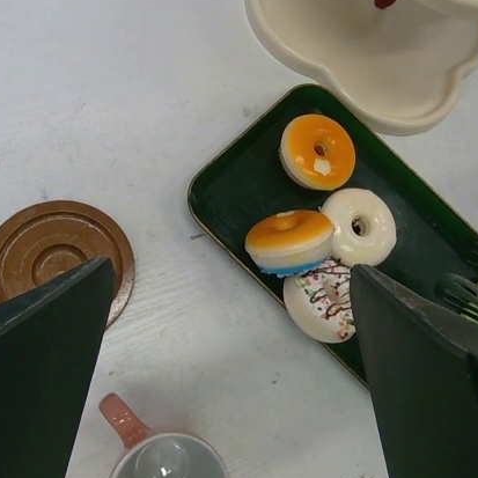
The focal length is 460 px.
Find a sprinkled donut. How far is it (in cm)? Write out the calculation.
Location: (315, 294)
Opposite edges: (315, 269), (321, 340)
Size in the image = √((321 − 315)² + (340 − 269)²) = 71 px
Real size ≈ 5.3 cm
Distance from the camera = focal length × real size ÷ size in the image = 460 × 5.3 ÷ 71 = 34.3 cm
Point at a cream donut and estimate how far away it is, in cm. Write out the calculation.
Location: (287, 243)
Opposite edges: (250, 255), (332, 228)
Size in the image = √((332 − 250)² + (255 − 228)²) = 86 px
Real size ≈ 6.4 cm
Distance from the camera = focal length × real size ÷ size in the image = 460 × 6.4 ÷ 86 = 34.2 cm
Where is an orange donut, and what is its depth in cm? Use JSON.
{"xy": [318, 153], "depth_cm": 39.2}
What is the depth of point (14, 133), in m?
0.363
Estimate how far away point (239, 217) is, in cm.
38.8
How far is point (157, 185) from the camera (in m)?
0.380
